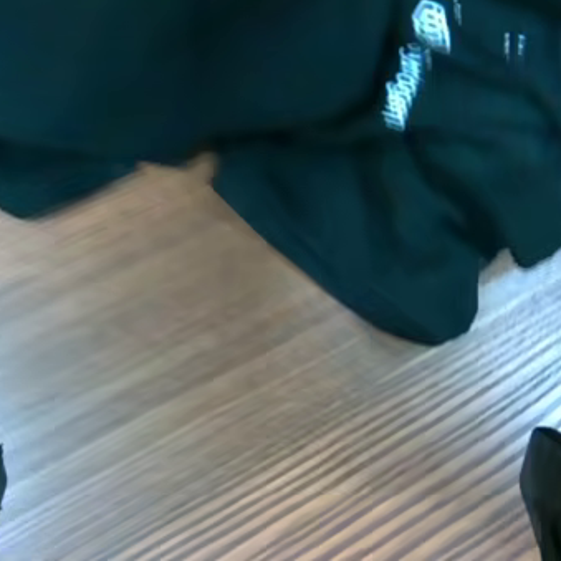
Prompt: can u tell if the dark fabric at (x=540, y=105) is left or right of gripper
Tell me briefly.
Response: Going by the photo, right.

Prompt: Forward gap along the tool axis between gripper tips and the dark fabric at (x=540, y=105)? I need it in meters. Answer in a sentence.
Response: I'd say 0.218 m.

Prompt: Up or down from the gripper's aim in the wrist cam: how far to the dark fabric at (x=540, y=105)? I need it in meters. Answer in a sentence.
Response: Go 0.024 m up.

